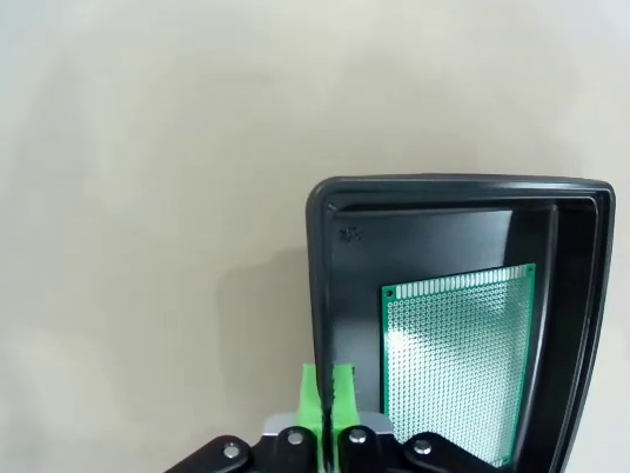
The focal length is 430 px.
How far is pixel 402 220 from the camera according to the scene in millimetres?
160

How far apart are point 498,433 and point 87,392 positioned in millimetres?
205

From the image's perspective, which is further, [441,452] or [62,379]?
[62,379]

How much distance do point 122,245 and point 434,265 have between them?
12.8cm

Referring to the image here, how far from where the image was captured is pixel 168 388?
17.6cm

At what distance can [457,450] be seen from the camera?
0.300ft

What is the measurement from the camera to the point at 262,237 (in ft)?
0.56

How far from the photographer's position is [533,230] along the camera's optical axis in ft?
0.56

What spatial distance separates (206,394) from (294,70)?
14.5cm

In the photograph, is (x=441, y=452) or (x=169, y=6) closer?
(x=441, y=452)

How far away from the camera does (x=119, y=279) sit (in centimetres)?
16.5

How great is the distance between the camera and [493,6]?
170 millimetres

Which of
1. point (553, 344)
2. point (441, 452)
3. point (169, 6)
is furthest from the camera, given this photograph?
point (553, 344)

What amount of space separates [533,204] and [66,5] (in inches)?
8.72

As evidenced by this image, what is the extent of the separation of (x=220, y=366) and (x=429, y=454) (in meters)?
0.11

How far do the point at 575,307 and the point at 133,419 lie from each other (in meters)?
0.21

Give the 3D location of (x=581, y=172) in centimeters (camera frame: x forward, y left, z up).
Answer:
(19.0, -13.8, 3.5)

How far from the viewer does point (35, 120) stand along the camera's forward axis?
15.0cm

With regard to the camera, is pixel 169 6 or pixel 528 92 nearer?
pixel 169 6

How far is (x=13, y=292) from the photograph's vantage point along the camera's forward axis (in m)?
0.16

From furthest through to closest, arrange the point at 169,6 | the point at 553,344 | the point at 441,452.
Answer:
1. the point at 553,344
2. the point at 169,6
3. the point at 441,452

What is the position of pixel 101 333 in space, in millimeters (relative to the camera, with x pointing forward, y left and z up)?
(167, 94, -41)

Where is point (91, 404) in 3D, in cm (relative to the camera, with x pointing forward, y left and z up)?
(17.1, 10.7, -7.8)
